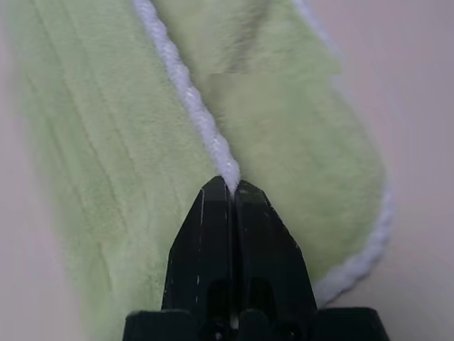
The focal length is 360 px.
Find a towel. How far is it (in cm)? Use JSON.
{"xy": [176, 66], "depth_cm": 15.2}
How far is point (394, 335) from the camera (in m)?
0.141
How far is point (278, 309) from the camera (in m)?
0.073
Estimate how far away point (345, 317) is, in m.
0.067
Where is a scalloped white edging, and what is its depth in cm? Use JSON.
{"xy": [344, 276], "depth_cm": 12.7}
